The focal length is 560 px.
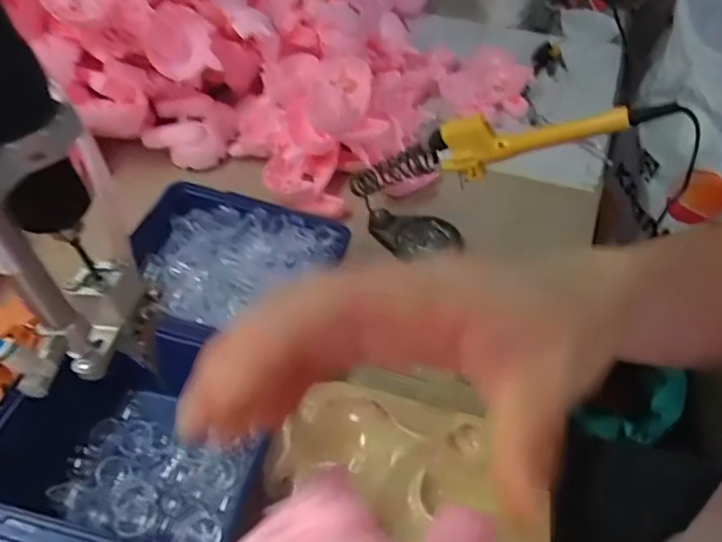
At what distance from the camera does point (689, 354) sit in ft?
0.96

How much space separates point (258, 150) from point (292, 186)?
85 millimetres

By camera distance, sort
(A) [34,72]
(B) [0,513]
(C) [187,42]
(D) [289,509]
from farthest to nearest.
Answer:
(C) [187,42], (B) [0,513], (A) [34,72], (D) [289,509]

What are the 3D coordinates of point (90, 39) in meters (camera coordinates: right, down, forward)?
(-0.273, -0.234, 0.588)

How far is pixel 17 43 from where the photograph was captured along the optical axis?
189mm

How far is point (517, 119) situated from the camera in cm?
69.9

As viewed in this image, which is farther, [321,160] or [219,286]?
[321,160]

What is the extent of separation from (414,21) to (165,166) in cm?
50.7

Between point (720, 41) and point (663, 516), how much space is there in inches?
27.19

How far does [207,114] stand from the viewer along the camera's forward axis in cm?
68.7

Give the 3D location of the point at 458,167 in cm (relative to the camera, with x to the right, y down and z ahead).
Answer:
(8.2, -8.7, 47.0)

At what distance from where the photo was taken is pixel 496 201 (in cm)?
62.4

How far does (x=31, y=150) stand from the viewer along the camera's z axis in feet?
0.63

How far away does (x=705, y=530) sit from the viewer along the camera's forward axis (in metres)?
0.28

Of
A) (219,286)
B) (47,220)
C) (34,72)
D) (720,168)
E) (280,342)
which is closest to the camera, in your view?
(280,342)

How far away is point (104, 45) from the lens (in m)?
0.59

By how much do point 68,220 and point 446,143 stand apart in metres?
0.32

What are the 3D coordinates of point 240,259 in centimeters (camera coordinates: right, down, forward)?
(-10.0, -1.0, 47.8)

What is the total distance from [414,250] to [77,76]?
0.40 metres

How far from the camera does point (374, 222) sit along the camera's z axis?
0.56 metres

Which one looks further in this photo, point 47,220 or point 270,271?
point 270,271

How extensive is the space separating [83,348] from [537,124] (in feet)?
2.01

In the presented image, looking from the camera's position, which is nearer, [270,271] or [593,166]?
[270,271]
